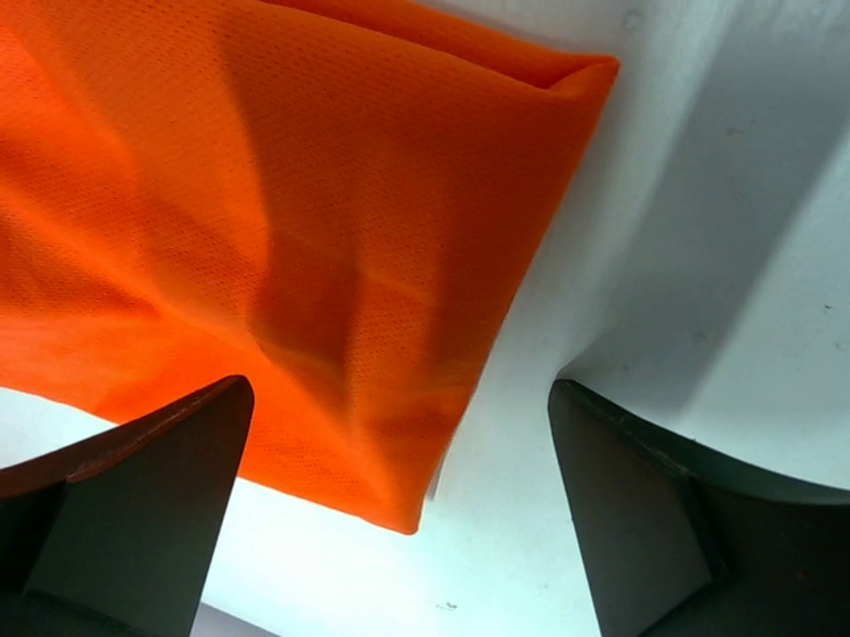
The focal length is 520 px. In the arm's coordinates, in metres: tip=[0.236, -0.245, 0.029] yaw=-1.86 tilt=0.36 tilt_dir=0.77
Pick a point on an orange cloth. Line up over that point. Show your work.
Orange cloth: pixel (299, 195)
Spot straight below the gripper: (400, 385)
Error right in the image ≈ -0.019 m
Error up in the image ≈ 0.059 m
Image right, in the arm's axes = (cos(yaw), sin(yaw)) = (cos(-1.86), sin(-1.86)) = (-0.285, -0.958)
Image up, in the arm's axes = (-sin(yaw), cos(yaw)) = (0.958, -0.285)
Move = error right × image right + error up × image up = -0.019 × (-0.285, -0.958) + 0.059 × (0.958, -0.285) = (0.062, 0.001) m
Goal = tip + move = (0.236, -0.245) + (0.062, 0.001) = (0.298, -0.244) m
Length of the move = √(0.062² + 0.001²) = 0.062 m
Lined up to begin with (within 0.02 m)? 0.062 ≥ 0.02, so no
